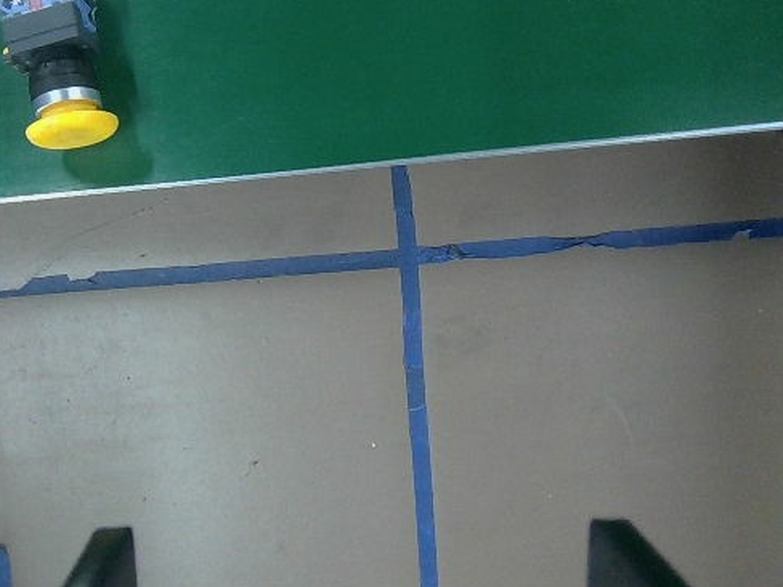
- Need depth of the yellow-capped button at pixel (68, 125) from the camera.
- 31.3 centimeters.
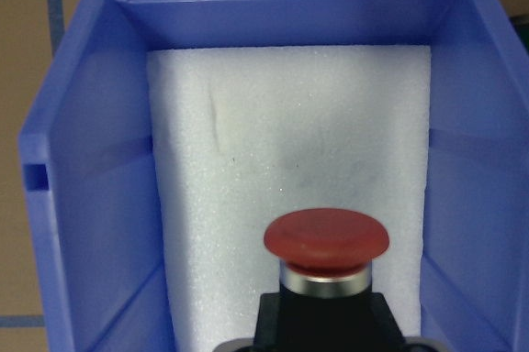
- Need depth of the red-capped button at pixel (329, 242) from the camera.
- 13.7 centimeters.
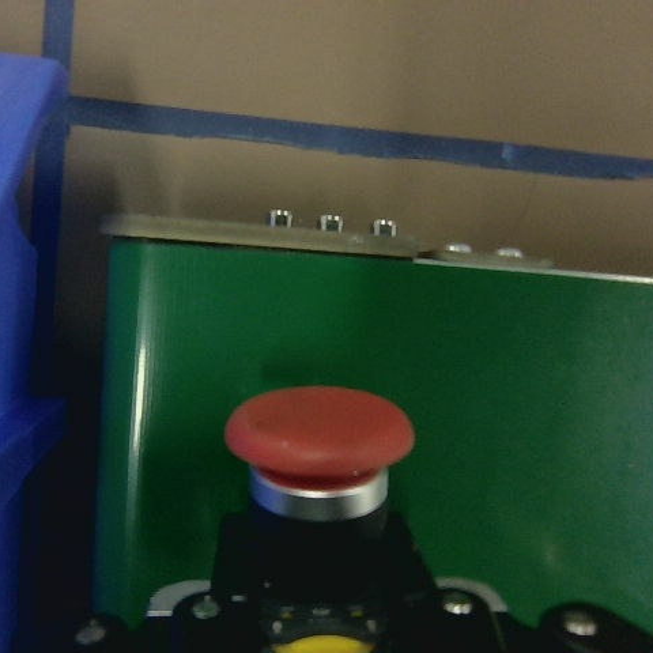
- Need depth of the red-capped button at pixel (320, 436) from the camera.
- 13.2 centimeters.
